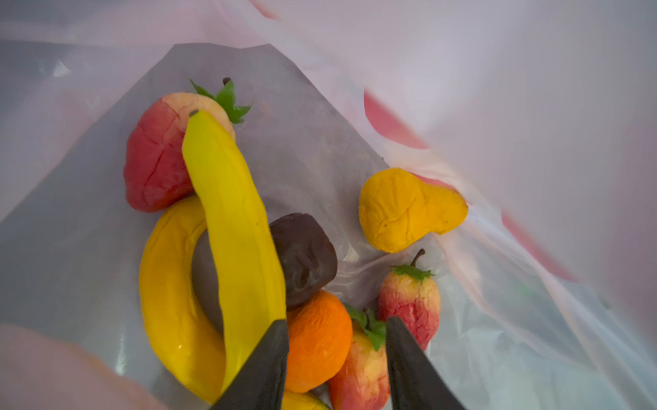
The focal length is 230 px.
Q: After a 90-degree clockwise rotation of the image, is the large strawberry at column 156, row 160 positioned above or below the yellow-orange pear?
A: above
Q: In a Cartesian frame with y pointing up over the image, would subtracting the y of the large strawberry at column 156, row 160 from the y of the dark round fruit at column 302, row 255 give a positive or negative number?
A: negative
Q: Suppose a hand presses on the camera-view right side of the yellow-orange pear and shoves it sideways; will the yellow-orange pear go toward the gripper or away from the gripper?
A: toward the gripper
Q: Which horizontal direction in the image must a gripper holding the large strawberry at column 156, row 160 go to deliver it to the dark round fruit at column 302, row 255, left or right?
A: right
